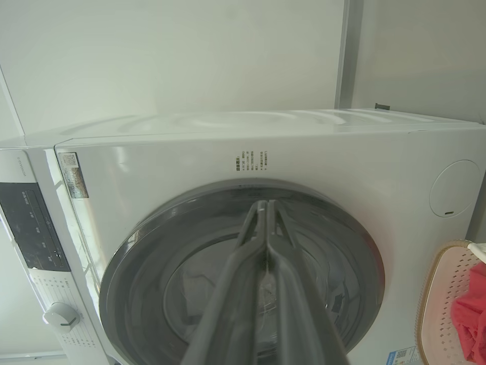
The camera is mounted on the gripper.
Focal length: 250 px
If this photo were printed mirror-reversed across a two-page spread, which page would the white dial be on, right or left? Right
For the shortest reach from an image edge to the white dial, should the arm enter from the right or left edge? Left
